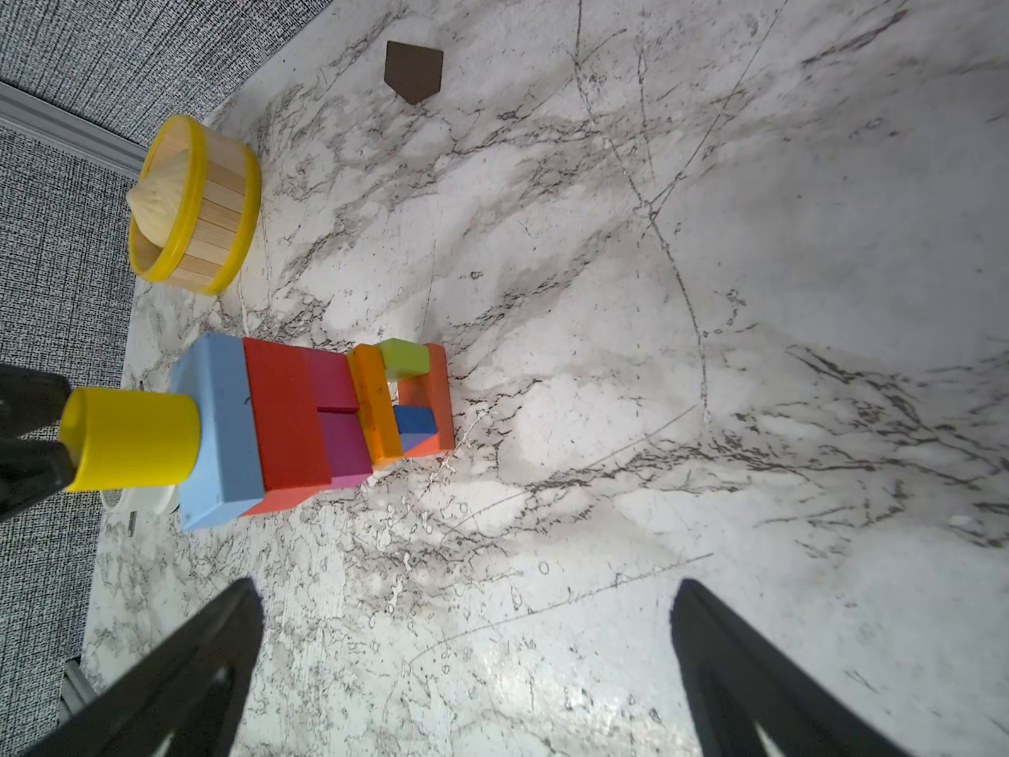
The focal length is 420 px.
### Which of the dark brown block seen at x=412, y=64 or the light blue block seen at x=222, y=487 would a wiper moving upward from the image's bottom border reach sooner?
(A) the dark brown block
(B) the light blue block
(B) the light blue block

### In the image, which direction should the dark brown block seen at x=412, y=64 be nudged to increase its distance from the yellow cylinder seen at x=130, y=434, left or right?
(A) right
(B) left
(A) right

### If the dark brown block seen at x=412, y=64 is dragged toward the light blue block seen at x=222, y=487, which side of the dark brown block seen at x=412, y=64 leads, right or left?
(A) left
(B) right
(A) left

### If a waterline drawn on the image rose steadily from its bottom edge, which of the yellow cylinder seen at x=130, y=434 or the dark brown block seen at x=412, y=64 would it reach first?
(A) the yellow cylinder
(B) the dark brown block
(A) the yellow cylinder

